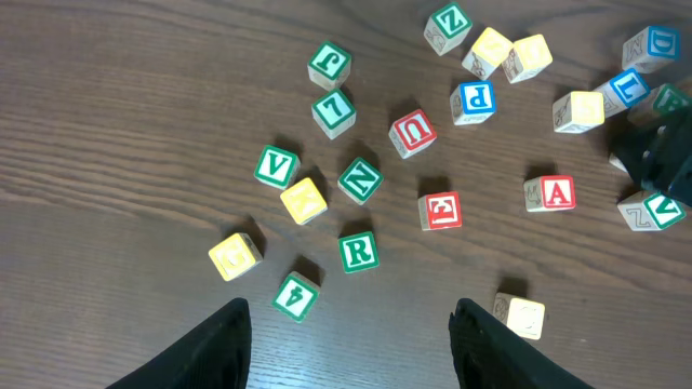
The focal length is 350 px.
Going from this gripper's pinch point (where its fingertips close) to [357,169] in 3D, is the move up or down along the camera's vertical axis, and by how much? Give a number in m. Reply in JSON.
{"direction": "up", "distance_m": 0.056}

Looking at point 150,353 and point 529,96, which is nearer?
point 150,353

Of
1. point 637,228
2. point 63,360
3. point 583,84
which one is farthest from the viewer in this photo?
point 583,84

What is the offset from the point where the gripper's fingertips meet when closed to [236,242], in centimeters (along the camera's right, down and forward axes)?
(-9.3, 0.6, 19.9)

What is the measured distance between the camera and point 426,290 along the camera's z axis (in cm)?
32.3

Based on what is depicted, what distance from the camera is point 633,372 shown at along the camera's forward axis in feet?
1.043

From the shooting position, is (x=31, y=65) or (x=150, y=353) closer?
(x=150, y=353)

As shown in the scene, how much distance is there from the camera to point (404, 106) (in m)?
0.345

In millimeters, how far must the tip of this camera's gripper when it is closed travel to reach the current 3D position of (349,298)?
233

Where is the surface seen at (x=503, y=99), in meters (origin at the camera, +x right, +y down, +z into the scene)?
(0.154, -0.095, 0.349)

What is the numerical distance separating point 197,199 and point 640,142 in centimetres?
39.7

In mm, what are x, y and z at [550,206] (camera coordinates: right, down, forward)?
(177, 11, 306)

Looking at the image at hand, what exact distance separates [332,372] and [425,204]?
0.170 metres

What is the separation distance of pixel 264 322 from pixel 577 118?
339 millimetres

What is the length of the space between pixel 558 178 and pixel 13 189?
1.638ft

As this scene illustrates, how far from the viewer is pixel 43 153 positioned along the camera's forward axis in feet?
1.084

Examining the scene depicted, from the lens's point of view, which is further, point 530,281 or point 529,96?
point 529,96

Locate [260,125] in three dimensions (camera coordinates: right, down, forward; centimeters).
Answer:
(-8.5, -6.7, 33.9)

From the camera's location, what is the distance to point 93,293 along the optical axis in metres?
0.315

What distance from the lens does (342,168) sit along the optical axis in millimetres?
336

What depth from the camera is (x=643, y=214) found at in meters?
0.312

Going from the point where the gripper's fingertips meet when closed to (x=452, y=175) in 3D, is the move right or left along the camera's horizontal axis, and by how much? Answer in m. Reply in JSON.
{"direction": "right", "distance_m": 0.101}

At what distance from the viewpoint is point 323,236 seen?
327mm

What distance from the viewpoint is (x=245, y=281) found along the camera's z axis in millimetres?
320

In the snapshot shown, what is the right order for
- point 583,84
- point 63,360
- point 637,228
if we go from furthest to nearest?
point 583,84, point 637,228, point 63,360

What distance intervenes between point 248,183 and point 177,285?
113mm

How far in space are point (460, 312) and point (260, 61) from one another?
32.7 centimetres
